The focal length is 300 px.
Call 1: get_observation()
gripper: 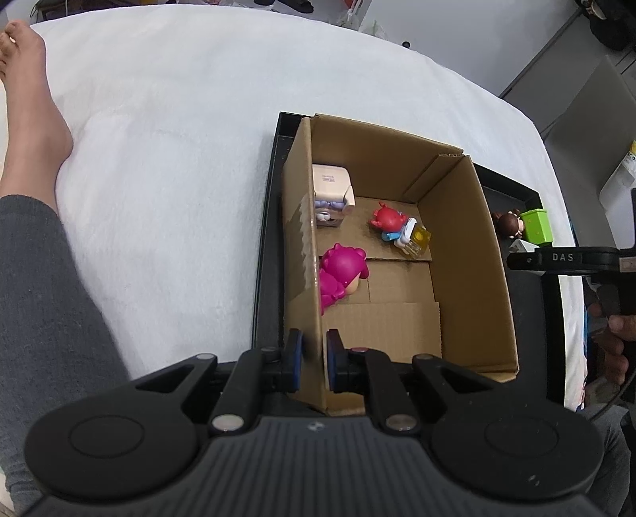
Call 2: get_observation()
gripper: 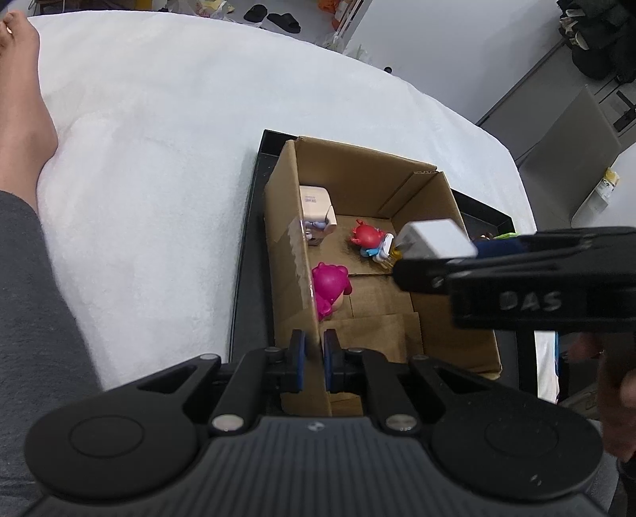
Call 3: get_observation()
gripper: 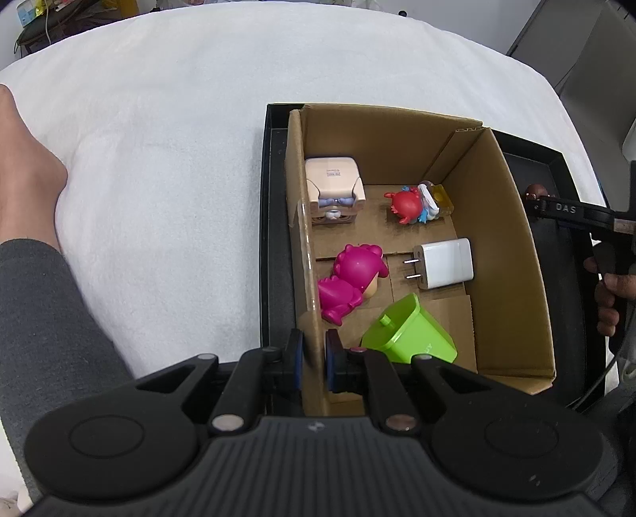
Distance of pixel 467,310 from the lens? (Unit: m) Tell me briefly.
Looking through the camera, pixel 467,310 is about 0.237 metres away.
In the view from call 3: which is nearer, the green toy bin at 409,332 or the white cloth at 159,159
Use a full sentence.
Of the green toy bin at 409,332 and the white cloth at 159,159, the one in front from the camera's view is the green toy bin.
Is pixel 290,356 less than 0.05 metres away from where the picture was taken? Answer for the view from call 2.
no
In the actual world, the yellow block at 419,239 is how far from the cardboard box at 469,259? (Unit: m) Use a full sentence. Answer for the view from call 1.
Going straight from the yellow block at 419,239 to the cardboard box at 469,259 covers 0.054 metres.
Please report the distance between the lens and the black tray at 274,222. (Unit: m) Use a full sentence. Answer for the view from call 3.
The black tray at 274,222 has a depth from the camera of 0.255 metres.
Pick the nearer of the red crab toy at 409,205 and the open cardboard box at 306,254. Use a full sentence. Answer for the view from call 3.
Depth-wise, of the red crab toy at 409,205 and the open cardboard box at 306,254, the nearer is the open cardboard box.
